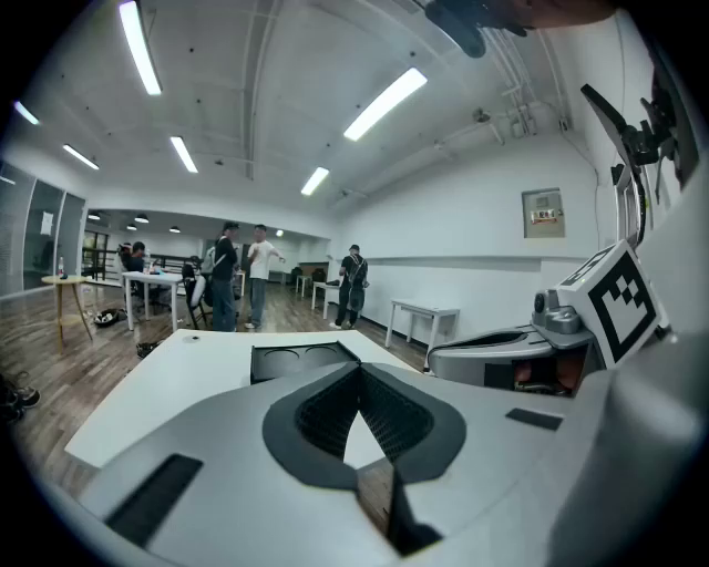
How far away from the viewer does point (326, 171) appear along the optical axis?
2636mm

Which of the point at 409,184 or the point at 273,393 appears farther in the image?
the point at 409,184

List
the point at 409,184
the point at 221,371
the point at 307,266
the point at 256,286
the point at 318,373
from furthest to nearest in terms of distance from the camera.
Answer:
the point at 307,266, the point at 409,184, the point at 256,286, the point at 221,371, the point at 318,373

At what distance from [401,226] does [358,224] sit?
4.895ft

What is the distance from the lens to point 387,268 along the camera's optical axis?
3.288 metres

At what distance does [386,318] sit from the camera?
3.243 m

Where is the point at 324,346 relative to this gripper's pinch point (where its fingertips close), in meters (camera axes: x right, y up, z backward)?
(-0.101, -0.129, -0.343)

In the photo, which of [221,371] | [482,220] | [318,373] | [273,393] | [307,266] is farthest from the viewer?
[307,266]

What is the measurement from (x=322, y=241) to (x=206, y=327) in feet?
13.887

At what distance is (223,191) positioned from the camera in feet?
10.604

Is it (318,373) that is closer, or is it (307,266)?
(318,373)

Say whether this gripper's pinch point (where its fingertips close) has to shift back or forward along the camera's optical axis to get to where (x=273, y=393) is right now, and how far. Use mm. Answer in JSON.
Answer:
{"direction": "back", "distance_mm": 46}

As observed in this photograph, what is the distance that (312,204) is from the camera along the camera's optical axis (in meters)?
4.542

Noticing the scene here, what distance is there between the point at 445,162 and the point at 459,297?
2122mm

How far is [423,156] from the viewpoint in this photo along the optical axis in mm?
2265

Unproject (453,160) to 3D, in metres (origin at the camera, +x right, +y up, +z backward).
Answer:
(1.471, 1.859, -2.019)

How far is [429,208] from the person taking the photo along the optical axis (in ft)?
8.054

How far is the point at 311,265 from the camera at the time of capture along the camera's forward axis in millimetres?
5668

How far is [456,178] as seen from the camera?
203.4 centimetres

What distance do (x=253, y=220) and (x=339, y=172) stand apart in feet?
8.282

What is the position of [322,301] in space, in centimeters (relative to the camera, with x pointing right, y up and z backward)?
(-106.2, -62.8, -514.4)

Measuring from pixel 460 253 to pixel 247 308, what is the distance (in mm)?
4082

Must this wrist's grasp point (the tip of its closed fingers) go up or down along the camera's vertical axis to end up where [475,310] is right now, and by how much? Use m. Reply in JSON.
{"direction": "down", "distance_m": 0.318}

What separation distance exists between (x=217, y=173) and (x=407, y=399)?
5.334 metres

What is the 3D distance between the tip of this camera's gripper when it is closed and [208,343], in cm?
62.4

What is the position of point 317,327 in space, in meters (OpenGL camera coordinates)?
(-0.722, -0.833, -2.957)

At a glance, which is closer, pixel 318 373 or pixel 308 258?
pixel 318 373
